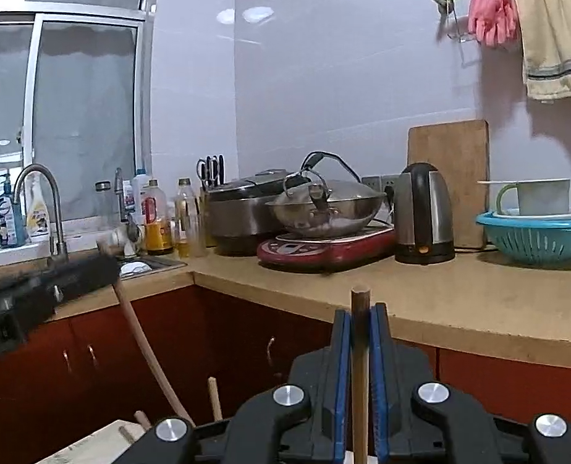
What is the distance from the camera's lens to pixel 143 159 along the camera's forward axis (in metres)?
1.564

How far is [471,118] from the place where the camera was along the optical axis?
3.040 ft

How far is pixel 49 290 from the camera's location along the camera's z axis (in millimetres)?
152

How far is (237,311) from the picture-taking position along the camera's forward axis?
90.1cm

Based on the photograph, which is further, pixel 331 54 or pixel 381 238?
pixel 331 54

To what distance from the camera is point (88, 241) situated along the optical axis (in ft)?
4.338

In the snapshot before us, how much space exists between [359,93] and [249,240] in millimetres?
604

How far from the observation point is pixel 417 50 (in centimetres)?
101.4

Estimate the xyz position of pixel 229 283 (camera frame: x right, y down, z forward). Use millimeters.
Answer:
(-134, 120, 886)

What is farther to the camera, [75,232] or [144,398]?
[75,232]

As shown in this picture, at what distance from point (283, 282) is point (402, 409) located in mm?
740

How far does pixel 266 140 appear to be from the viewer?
159.1 centimetres

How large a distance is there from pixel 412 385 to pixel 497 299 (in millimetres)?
539

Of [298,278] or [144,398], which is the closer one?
[298,278]

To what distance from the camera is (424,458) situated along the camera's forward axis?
0.203ft

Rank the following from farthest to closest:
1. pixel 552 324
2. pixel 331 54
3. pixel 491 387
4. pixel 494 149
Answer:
pixel 331 54, pixel 494 149, pixel 491 387, pixel 552 324

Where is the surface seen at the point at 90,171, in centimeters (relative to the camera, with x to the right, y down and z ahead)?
(-86.8, -25.4, 149.4)

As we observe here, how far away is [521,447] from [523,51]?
1022 mm

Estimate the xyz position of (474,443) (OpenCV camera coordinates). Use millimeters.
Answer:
(34, 41, 57)

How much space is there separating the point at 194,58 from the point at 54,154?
75.9 centimetres

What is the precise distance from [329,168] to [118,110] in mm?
1024

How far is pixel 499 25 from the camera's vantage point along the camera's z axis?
71.2cm

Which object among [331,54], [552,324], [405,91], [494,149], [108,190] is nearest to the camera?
[552,324]
